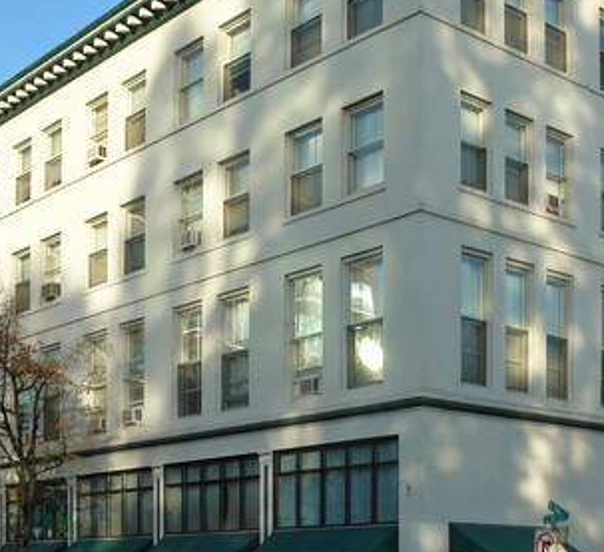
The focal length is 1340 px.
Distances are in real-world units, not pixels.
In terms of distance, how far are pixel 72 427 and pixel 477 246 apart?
15.3 meters

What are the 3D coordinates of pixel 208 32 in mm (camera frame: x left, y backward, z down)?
(2458, -35293, -6384)

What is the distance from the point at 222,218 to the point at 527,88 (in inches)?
332

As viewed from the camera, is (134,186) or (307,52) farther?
(134,186)

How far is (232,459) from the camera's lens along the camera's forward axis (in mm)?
32955

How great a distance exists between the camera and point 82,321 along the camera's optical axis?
39.9 m

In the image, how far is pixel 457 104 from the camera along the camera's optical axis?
95.0 feet

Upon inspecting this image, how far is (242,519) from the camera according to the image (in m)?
32.3

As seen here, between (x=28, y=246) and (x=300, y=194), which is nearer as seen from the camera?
(x=300, y=194)

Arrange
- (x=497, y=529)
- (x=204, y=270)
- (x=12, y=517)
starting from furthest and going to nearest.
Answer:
(x=12, y=517)
(x=204, y=270)
(x=497, y=529)

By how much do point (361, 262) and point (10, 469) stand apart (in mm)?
18184

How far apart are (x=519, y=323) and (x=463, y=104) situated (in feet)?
16.7

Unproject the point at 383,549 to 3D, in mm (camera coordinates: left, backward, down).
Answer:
(-1647, -27036, 5502)

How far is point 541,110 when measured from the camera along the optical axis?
1228 inches

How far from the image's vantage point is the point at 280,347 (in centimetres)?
3138

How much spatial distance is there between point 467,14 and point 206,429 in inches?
474

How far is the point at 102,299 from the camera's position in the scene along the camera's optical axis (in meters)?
38.9

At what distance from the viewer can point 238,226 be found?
33650 millimetres

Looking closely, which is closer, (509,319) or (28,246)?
(509,319)

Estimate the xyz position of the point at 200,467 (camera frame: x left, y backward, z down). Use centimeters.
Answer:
(258, -3415, 486)

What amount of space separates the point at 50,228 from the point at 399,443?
714 inches

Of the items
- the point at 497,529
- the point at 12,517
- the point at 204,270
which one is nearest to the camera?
the point at 497,529

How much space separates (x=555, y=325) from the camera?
3119cm
